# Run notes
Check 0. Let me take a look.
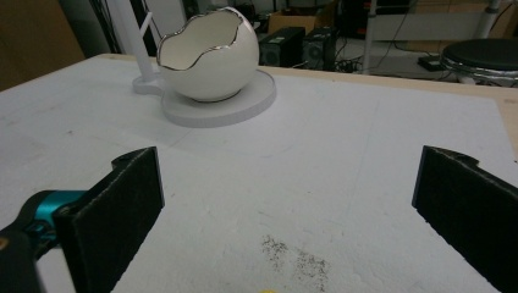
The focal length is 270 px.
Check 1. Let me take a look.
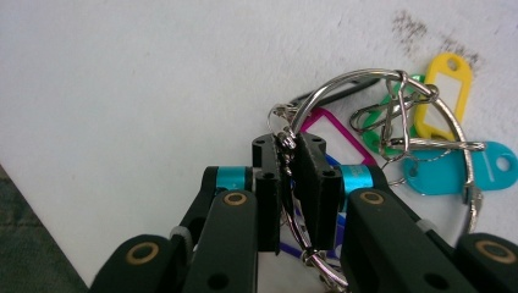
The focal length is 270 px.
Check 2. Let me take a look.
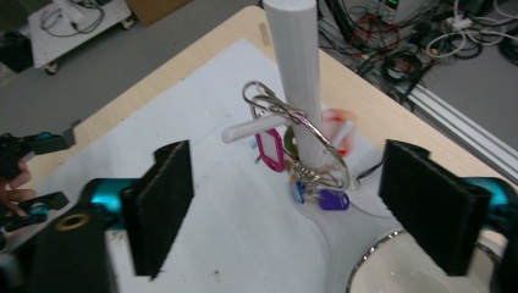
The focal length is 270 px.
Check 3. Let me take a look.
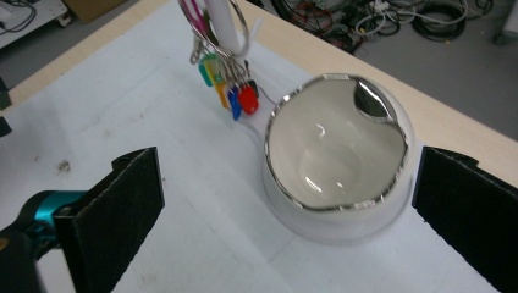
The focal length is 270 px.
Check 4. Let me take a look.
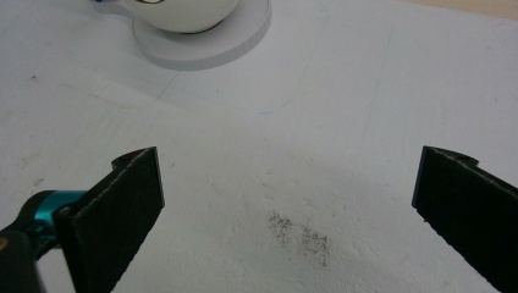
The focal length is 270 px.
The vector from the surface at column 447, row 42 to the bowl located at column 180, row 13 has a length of twenty-seven centimetres.
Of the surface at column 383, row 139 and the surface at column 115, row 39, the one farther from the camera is the surface at column 115, row 39.
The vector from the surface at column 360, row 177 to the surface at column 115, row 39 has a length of thirty-two centimetres.
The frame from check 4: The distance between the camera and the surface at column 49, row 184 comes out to twenty-four centimetres.
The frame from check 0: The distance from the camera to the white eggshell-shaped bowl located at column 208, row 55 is twenty-nine centimetres.
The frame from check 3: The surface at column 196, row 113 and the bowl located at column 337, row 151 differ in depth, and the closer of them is the bowl located at column 337, row 151.
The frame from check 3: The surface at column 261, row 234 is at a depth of twenty-nine centimetres.
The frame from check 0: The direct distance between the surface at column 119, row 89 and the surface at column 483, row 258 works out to fifty-two centimetres.
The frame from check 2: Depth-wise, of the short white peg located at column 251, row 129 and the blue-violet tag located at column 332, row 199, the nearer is the short white peg.
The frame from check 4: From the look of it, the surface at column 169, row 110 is twenty-seven centimetres from the camera.
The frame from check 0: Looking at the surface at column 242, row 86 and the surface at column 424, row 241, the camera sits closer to the surface at column 424, row 241.
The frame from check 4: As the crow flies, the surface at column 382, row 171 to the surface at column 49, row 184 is twenty-nine centimetres.
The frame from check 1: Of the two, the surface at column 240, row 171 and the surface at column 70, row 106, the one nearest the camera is the surface at column 240, row 171.
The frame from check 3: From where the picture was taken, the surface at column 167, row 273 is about twenty-nine centimetres away.
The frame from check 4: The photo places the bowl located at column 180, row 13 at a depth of twenty-four centimetres.
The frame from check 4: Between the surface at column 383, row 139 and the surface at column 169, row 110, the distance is twenty centimetres.
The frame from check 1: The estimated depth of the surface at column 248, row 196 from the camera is seven centimetres.
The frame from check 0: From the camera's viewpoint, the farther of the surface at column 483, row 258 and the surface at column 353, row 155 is the surface at column 353, row 155.
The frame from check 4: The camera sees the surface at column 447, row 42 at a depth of twenty-seven centimetres.
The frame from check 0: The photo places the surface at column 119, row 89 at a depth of forty-seven centimetres.
